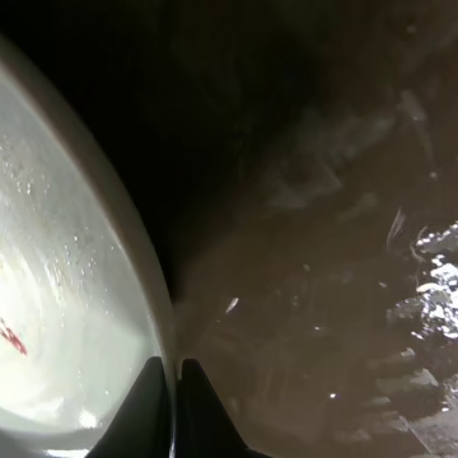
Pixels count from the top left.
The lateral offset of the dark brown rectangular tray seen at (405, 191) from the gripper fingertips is 4.2 cm to the right.
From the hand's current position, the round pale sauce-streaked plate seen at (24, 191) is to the left.
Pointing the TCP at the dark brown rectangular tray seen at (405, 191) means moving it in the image up.
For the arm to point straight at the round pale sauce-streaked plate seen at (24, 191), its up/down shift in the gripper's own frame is 3.9 cm up.
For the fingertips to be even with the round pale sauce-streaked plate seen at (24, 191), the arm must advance 1.8 cm.
